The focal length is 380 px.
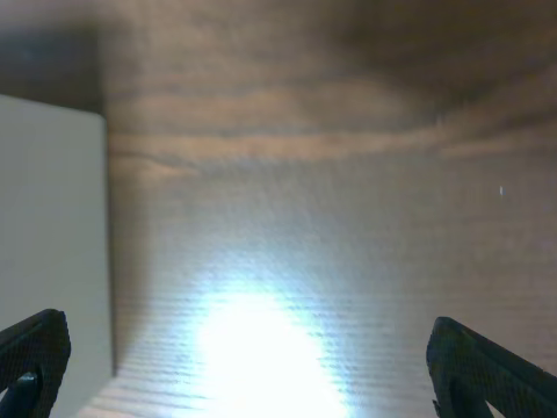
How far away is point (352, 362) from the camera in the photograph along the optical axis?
232 mm

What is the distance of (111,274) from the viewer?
0.824 feet

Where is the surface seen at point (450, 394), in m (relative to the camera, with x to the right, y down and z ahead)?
(0.039, 0.043, 0.090)

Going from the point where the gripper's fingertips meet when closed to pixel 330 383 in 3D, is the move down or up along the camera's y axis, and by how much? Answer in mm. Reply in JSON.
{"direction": "down", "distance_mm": 73}

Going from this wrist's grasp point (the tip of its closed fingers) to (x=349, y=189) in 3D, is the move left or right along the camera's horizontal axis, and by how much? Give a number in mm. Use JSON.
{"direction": "right", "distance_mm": 50}

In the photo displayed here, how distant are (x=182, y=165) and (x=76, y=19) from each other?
4.80 inches

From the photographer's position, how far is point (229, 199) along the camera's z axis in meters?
0.233

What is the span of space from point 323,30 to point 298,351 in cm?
19.1

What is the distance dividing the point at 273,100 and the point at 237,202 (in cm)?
6.5

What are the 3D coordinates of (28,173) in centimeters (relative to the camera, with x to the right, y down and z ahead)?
(-13.0, -1.8, 18.3)

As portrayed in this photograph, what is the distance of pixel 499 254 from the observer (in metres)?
0.214

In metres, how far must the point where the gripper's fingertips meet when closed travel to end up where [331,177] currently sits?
0.144

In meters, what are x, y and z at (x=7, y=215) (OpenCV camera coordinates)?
(-0.133, 0.003, 0.172)

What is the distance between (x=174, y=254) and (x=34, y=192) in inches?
3.58

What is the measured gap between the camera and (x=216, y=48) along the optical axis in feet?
0.735

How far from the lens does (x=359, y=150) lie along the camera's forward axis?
0.718ft

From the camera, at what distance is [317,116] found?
0.220m

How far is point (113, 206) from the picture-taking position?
0.246m

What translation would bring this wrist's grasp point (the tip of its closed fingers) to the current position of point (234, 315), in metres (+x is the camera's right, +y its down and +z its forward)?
(-0.019, 0.034, 0.146)

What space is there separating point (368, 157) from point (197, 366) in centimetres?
17.3

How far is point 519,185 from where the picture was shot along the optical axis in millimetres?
209

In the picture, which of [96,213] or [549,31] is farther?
[96,213]

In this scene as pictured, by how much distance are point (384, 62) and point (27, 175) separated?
0.657 ft

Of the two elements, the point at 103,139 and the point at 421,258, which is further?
the point at 103,139
